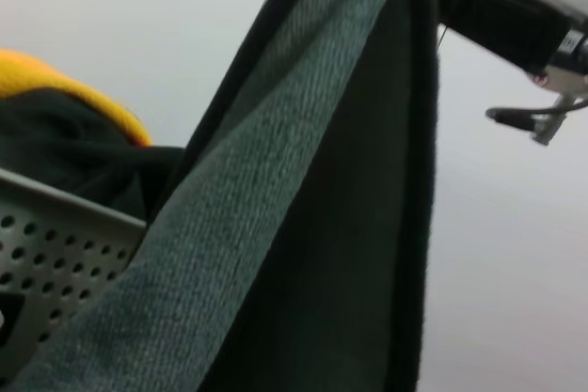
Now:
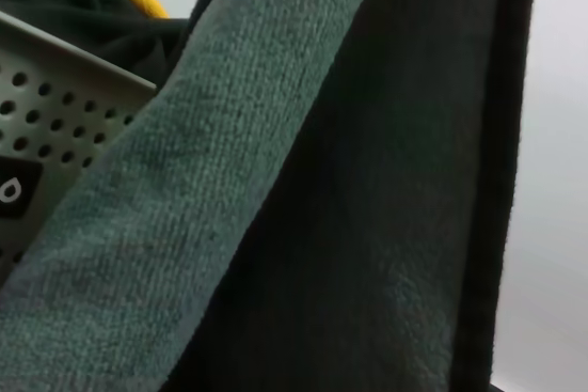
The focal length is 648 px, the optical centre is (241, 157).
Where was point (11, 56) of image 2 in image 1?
[1, 202]
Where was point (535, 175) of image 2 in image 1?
[505, 271]
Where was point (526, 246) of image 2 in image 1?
[501, 342]
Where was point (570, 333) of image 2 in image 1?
out of view
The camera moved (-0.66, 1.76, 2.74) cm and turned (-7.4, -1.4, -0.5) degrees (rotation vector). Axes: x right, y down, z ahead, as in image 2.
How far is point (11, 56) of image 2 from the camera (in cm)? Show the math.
Same point in image 1: (1, 202)
Lens distortion: small
Without the rotation = (1, 202) rotated by (7.4, 1.4, 0.5) degrees = (19, 116)
Shift in y = 116 - 56 = 60 px
Pixels from centre = 116 - 157 = -41 px
Depth = (focal length * move down - pixels from centre * move ahead) / shift = (648 * 1.76 - (-41) * 2.74) / 60 = (1140.48 - (-112.34)) / 60 = 1252.82 / 60 = 20.9 cm
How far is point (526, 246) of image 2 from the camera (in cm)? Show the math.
Same point in image 1: (501, 342)
Lens distortion: small
Without the rotation = (501, 342) rotated by (7.4, 1.4, 0.5) degrees = (511, 258)
Shift in x = 511 - 526 = -15 px
Pixels from centre = 511 - 241 = 270 px
Depth = (focal length * move right - pixels from centre * move ahead) / shift = (648 * (-0.66) - 270 * 2.74) / (-15) = (-427.68 - 739.8) / (-15) = -1167.48 / (-15) = 77.8 cm
